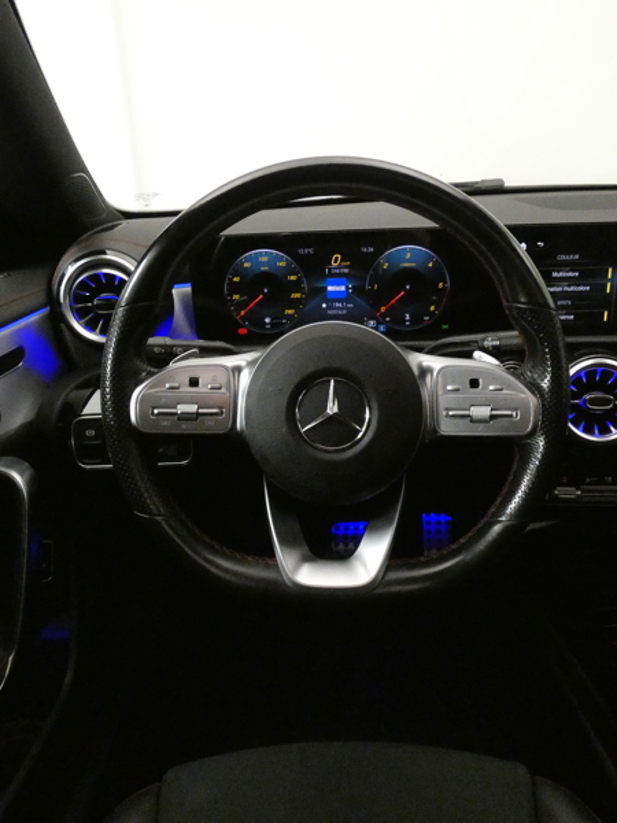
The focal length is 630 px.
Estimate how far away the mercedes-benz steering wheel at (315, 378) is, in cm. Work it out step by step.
Endpoints: (100, 378), (567, 378)
Physical size: about 38.9 cm
Apparent size = 567 - 100 = 467 px
Depth = focal length * physical size / apparent size = 630 * 38.9 / 467 = 52.5 cm
